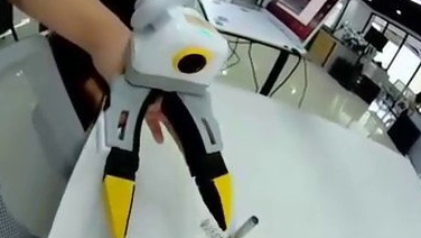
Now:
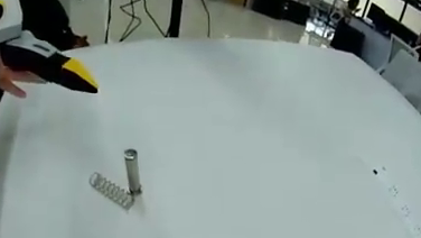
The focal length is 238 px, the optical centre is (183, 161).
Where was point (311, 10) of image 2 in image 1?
[381, 92]
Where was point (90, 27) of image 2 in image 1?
hidden
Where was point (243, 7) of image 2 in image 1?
[321, 68]
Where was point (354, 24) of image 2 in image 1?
[415, 119]
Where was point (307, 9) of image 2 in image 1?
[377, 90]
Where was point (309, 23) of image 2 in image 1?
[374, 103]
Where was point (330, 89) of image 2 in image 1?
[382, 193]
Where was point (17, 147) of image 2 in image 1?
hidden
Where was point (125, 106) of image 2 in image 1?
[234, 159]
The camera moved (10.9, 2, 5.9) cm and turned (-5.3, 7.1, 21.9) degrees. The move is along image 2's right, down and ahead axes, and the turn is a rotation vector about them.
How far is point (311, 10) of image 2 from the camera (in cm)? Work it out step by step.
Same point in image 1: (381, 92)
Lens distortion: too large to triangulate
Estimated depth ~ 377.4 cm
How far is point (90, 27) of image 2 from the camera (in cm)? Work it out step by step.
Same point in image 1: hidden, so can't triangulate
Estimated depth ~ 228.1 cm
